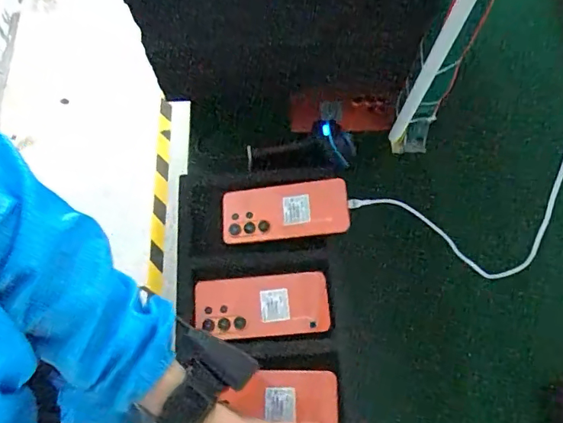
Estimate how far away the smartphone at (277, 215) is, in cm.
66.8
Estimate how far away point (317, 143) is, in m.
0.720
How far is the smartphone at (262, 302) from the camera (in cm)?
62.8
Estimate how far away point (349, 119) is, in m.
0.871
